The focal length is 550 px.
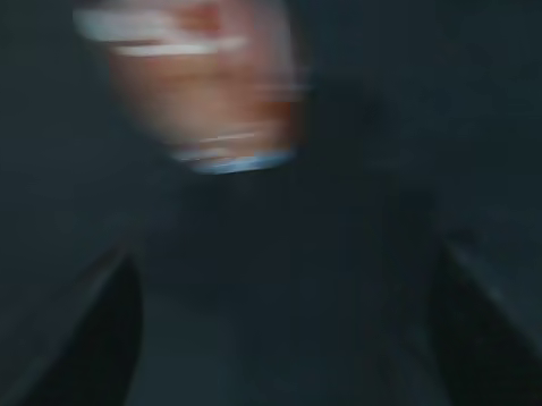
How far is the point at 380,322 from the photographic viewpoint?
0.761 ft

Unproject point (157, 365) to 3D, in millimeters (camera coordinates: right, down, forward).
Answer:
(-47, 68, 240)

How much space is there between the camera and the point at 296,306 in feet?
0.78

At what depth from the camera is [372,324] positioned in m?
0.23

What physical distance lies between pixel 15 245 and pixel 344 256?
0.15 m

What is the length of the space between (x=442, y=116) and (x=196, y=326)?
144mm

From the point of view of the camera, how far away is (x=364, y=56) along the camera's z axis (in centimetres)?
26.9

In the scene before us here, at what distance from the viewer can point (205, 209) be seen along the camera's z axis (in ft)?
0.83

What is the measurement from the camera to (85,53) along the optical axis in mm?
281

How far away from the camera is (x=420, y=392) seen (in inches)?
8.95

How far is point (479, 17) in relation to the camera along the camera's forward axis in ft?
0.86

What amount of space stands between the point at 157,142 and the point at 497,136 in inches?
6.17

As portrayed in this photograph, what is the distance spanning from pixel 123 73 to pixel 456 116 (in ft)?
0.53

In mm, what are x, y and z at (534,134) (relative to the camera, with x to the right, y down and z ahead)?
(119, -31, 246)

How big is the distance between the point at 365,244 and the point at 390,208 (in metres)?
0.02

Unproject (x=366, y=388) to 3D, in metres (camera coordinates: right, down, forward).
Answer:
(0.038, 0.074, 0.226)

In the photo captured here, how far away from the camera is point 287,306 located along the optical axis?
238 millimetres

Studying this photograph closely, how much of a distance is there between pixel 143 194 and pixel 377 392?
0.434ft
